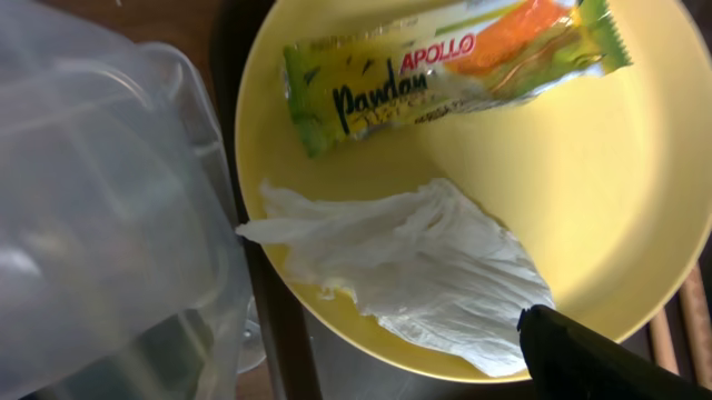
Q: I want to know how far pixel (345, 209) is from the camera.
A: 136 mm
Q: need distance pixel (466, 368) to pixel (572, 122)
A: 109 mm
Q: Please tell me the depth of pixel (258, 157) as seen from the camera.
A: 136 mm
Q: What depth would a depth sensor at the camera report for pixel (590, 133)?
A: 151 mm
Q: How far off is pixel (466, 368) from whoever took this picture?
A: 131 mm
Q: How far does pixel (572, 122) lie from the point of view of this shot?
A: 151 mm
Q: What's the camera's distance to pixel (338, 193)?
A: 147 mm
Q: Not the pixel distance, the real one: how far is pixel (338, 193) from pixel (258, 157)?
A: 34 mm
